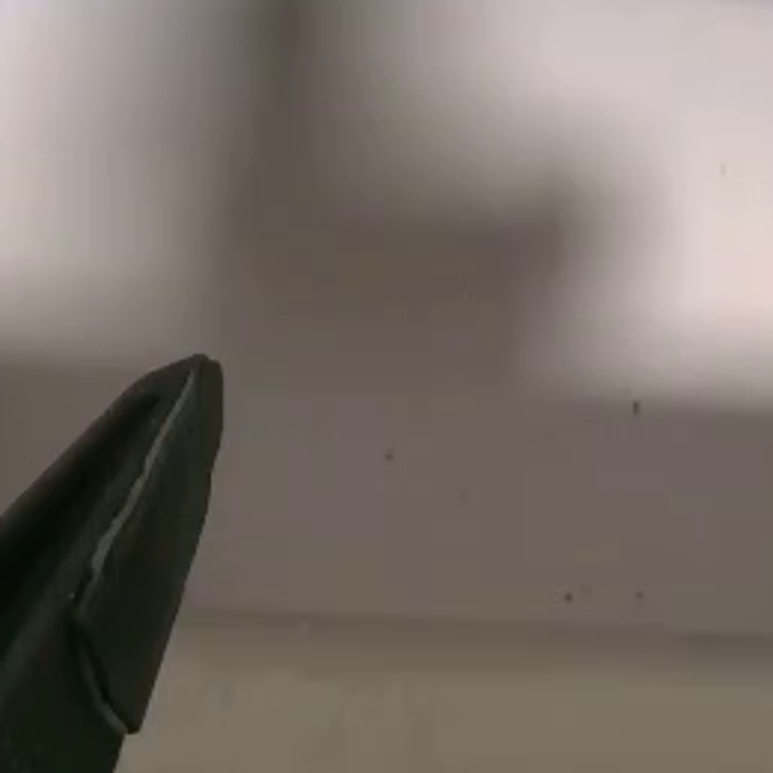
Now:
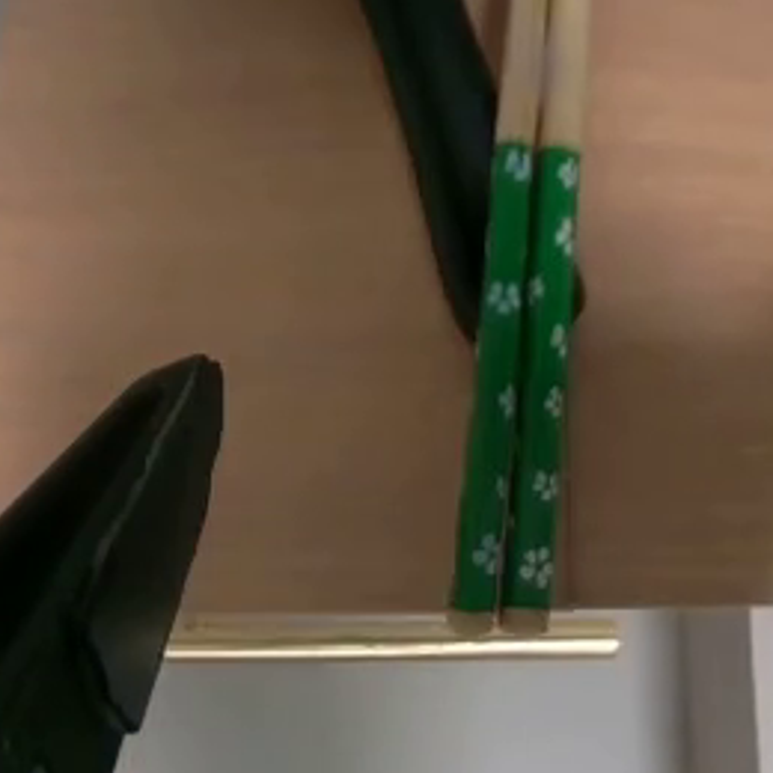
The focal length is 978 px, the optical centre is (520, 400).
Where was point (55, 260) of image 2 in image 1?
out of view
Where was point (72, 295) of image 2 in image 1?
out of view
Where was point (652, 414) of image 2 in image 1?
out of view
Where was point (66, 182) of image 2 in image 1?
out of view
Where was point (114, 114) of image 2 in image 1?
out of view
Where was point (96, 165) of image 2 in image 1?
out of view
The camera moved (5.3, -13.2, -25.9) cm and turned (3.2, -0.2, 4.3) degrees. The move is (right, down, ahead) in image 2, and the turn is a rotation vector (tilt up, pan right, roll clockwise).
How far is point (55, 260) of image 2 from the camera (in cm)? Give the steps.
In image 1: out of view, so can't triangulate
Estimated depth ≈ 16.6 cm
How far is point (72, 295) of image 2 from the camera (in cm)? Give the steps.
In image 1: out of view, so can't triangulate
Estimated depth ≈ 16.5 cm
